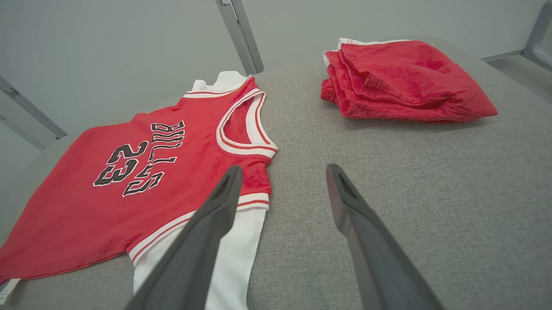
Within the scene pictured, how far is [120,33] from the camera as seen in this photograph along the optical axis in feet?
2.19

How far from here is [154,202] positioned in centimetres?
25.0

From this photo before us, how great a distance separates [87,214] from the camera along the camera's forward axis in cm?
27.7

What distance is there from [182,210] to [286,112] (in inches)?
7.26

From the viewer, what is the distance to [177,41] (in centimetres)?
68.7

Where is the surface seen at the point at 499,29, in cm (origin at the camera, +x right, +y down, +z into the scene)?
(74.6, -41.4, 65.5)

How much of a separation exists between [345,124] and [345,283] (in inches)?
6.62

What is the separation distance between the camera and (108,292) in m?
0.21

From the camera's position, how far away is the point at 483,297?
133 millimetres

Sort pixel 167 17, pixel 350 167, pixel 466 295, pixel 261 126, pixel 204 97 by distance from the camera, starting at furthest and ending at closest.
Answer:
pixel 167 17 → pixel 204 97 → pixel 261 126 → pixel 350 167 → pixel 466 295

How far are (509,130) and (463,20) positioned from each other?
70.5cm

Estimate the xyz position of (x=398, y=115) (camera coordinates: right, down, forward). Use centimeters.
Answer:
(12.6, -4.0, 21.7)

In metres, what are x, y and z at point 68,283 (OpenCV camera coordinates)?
(-0.240, 0.151, 0.230)

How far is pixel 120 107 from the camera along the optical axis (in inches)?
33.99

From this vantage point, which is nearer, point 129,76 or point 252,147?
point 252,147

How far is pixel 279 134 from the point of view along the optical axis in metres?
0.28

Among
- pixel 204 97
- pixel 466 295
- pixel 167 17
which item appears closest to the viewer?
pixel 466 295

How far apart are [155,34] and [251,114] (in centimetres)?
59.7

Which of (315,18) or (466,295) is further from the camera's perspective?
(315,18)

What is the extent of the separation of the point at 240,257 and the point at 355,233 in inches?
5.52

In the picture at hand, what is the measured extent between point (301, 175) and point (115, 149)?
1.147 ft

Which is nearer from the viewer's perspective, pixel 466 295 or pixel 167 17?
pixel 466 295

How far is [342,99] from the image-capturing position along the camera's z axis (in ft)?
0.79
